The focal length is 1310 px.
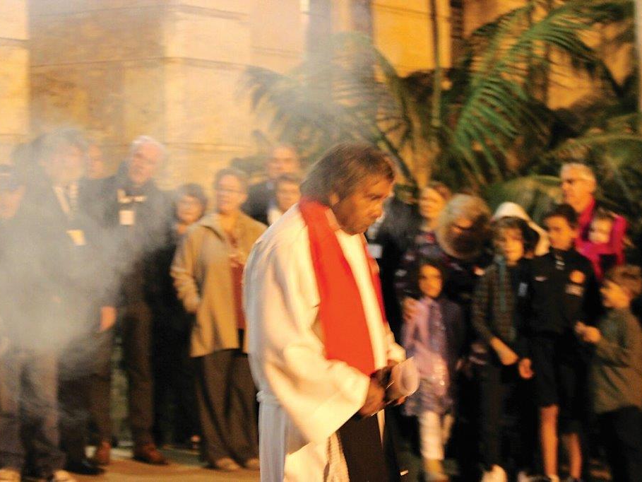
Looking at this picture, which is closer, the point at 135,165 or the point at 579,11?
the point at 135,165

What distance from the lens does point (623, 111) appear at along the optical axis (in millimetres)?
10907

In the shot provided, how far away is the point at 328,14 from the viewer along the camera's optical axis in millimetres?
10375

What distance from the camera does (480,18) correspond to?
12553 mm

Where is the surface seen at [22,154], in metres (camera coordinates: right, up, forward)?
(-1.64, 0.48, 7.25)

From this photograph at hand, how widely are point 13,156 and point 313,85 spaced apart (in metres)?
2.82

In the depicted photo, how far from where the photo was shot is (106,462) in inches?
303

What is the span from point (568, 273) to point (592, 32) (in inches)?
195

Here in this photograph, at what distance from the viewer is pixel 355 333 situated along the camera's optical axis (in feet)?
13.7

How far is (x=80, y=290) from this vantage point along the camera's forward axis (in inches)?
287

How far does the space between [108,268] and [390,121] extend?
3.02 meters

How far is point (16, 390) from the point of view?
22.9 ft

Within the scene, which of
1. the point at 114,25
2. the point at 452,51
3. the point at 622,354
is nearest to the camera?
the point at 622,354

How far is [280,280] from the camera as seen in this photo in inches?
160

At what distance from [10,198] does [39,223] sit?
0.21m

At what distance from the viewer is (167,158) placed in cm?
833

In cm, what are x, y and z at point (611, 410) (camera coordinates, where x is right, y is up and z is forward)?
(153, -89, 691)

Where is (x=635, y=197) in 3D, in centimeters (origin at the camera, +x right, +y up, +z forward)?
(214, 30, 892)

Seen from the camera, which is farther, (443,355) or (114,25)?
(114,25)

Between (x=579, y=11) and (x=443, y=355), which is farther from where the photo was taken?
(x=579, y=11)

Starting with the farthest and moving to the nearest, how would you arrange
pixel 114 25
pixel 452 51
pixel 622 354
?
pixel 452 51, pixel 114 25, pixel 622 354

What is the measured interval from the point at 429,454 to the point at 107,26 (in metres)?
3.56

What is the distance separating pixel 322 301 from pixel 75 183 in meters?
3.52
